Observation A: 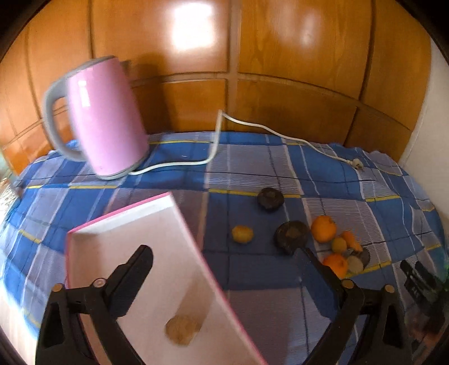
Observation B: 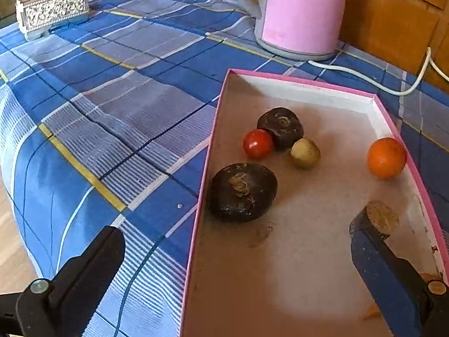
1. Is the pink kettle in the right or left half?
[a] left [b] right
[b]
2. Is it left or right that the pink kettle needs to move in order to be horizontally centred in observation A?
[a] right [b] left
[a]
